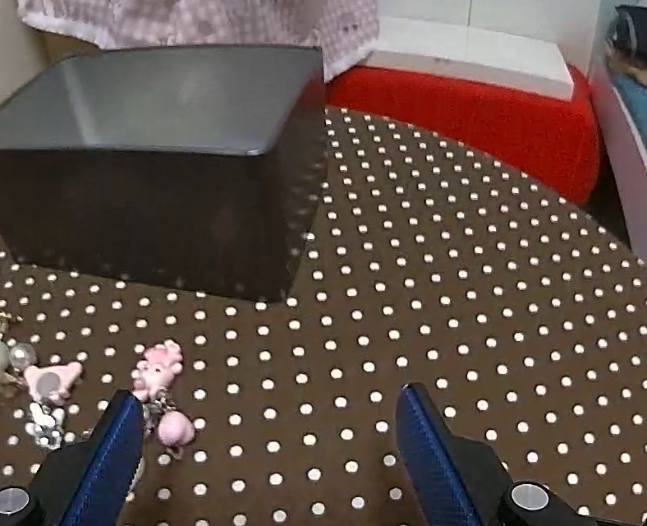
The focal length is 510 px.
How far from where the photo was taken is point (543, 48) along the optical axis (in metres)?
1.23

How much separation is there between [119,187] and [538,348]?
0.17 meters

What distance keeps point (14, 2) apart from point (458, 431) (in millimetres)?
1079

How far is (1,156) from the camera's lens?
0.17m

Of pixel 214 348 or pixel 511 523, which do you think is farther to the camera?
pixel 214 348

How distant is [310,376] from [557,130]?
1159mm

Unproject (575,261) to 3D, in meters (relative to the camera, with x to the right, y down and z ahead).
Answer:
(0.115, -0.001, 0.211)

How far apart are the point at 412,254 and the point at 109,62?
168 millimetres

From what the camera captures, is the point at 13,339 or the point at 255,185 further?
the point at 13,339

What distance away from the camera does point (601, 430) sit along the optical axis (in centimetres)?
15.4

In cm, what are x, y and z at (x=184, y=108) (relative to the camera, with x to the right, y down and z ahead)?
(-4.9, -5.7, 17.4)

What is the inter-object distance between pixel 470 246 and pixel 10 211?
0.666ft

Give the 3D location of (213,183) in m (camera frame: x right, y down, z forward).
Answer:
(-0.035, -0.026, 0.160)

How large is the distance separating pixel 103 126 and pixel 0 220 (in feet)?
0.26

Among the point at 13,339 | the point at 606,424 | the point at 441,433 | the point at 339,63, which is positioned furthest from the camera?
the point at 339,63

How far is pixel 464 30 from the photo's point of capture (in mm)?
1295

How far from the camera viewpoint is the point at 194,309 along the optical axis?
19.6 cm

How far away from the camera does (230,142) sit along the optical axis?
15.4 centimetres

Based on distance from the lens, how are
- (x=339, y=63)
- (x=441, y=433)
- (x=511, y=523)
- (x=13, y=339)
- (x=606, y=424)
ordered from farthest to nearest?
(x=339, y=63) → (x=13, y=339) → (x=606, y=424) → (x=441, y=433) → (x=511, y=523)

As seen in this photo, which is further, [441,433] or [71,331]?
[71,331]

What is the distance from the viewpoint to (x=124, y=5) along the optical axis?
0.71 meters

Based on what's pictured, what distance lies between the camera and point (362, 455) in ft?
0.50

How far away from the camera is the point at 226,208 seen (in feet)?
0.55
